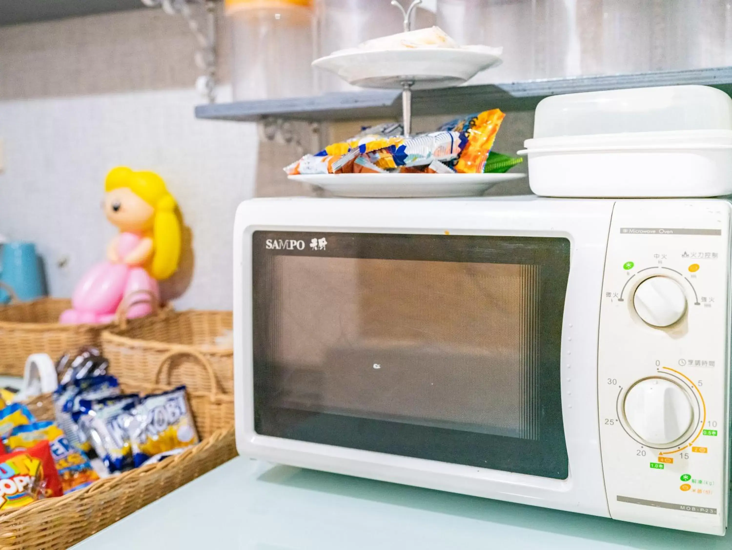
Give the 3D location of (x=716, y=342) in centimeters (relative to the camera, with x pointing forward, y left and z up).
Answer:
(64, -32, -6)

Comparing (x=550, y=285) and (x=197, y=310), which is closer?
(x=550, y=285)

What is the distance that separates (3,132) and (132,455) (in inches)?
42.8

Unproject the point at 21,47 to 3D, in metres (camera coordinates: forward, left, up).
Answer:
(1.63, 0.80, 0.53)

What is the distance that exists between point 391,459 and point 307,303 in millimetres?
207

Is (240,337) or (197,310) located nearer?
(240,337)

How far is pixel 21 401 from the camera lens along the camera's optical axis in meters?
1.11

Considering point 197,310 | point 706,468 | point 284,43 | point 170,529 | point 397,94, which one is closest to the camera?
point 706,468

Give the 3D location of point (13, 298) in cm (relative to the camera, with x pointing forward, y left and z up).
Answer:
(154, 77, -5)

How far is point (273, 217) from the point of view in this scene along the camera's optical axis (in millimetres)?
840

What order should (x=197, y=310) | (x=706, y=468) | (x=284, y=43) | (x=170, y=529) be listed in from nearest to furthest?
1. (x=706, y=468)
2. (x=170, y=529)
3. (x=284, y=43)
4. (x=197, y=310)

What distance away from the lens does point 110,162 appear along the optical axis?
61.0 inches

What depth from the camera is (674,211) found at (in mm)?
655

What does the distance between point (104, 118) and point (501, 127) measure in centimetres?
90

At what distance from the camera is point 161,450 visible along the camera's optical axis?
1007mm

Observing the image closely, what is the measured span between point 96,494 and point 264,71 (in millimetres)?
652

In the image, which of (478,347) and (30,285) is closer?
(478,347)

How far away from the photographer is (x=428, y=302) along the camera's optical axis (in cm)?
77

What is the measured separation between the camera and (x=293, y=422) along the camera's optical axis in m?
0.86

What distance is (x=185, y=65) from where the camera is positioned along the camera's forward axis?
1426mm

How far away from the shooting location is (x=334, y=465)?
2.71 feet

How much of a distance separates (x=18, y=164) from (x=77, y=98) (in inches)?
10.1

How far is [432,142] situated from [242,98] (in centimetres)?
42
